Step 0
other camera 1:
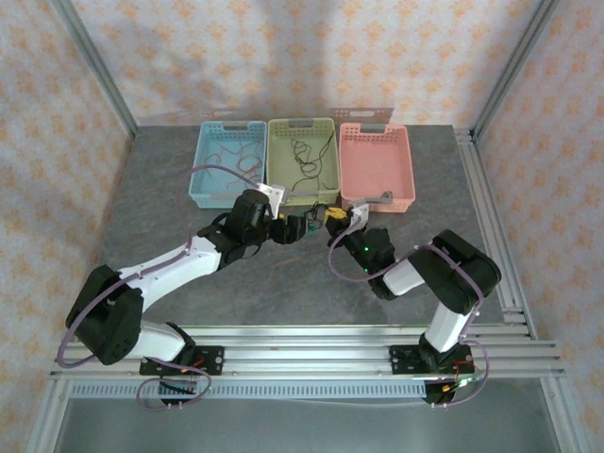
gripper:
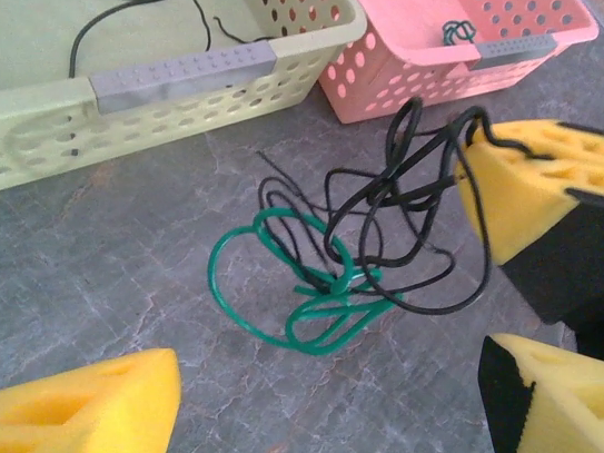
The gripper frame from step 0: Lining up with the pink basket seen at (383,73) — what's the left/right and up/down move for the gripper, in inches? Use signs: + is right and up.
[1.2, 1.0]
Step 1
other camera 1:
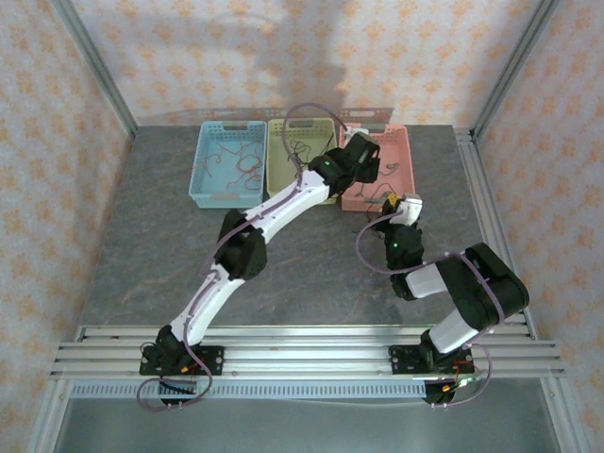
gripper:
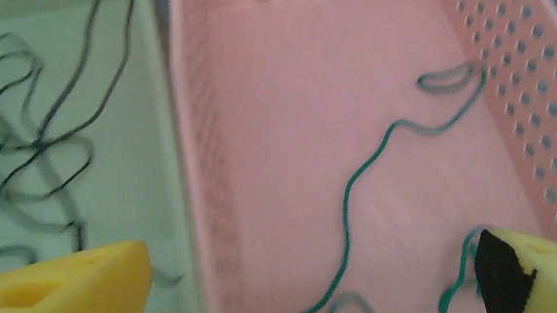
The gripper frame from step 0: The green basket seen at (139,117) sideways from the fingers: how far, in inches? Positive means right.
-3.6
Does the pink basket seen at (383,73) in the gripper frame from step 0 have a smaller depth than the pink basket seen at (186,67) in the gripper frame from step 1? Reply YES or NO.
NO
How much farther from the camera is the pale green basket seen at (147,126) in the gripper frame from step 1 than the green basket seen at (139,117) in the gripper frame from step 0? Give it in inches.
1.8
